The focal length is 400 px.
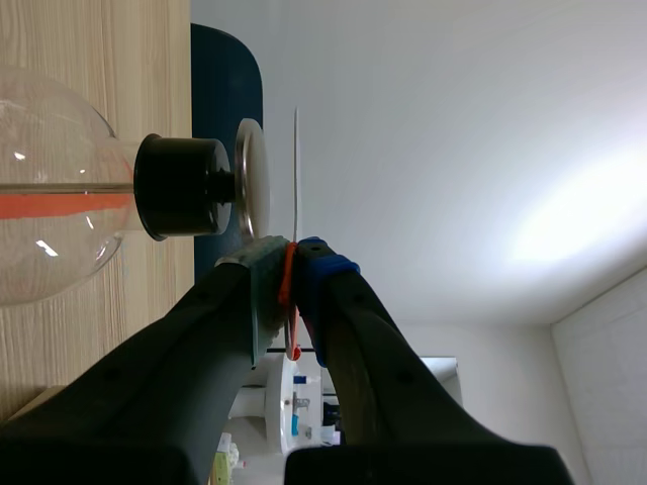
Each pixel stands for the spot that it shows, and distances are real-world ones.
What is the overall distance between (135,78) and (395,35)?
31.24 inches

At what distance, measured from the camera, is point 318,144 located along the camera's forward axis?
132.1 cm

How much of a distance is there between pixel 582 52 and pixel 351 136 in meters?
0.667

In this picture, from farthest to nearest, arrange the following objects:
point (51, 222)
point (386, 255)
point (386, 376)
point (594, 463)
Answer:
point (594, 463)
point (386, 255)
point (51, 222)
point (386, 376)

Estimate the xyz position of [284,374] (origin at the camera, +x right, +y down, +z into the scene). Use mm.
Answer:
(-259, 774, 2276)

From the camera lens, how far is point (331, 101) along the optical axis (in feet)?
3.841

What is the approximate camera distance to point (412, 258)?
6.297 feet

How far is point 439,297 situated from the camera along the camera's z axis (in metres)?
2.296

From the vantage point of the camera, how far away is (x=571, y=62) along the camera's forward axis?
104.1 centimetres

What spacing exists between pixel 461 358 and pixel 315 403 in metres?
0.995

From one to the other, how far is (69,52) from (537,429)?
284.5cm

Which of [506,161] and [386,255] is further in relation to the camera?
[386,255]

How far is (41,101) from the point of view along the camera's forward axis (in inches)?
5.56

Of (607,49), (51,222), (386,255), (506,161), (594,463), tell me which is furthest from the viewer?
(594,463)

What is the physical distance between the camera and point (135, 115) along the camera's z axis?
0.386 m

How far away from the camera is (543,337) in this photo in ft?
8.603

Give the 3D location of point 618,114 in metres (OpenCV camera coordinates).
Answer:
(0.873, -0.380, 1.179)

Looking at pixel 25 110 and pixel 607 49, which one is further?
pixel 607 49

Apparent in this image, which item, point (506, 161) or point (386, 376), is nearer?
point (386, 376)

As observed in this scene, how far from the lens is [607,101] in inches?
44.81

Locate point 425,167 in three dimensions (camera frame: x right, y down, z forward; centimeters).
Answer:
(33.7, -25.8, 139.4)

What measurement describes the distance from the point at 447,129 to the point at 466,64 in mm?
233

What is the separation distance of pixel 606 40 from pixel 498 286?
1.401 m
